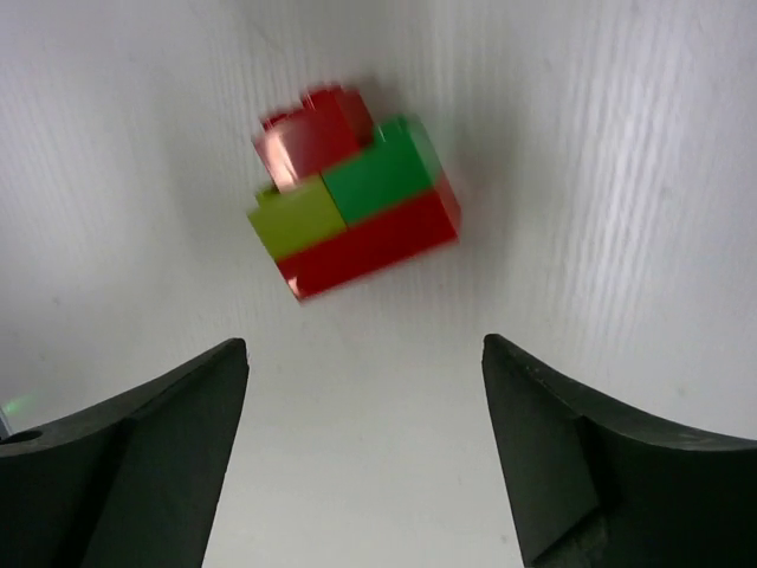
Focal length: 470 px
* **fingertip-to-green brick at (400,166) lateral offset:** right by 1.1 centimeters
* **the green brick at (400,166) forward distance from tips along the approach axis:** 4.0 centimeters
